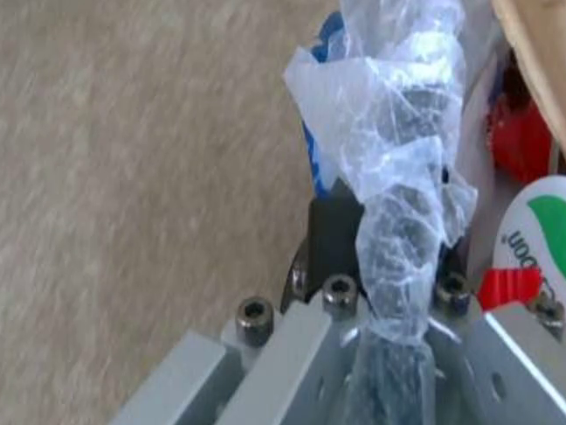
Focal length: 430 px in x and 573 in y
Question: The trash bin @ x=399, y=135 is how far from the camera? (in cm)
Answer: 11.2 cm

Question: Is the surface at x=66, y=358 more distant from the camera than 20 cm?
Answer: Yep

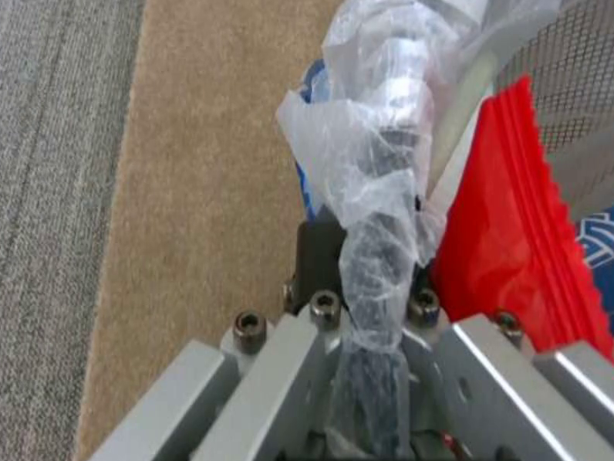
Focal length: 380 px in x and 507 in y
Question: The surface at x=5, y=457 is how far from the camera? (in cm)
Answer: 36.7 cm

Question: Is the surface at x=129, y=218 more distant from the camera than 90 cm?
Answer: Nope

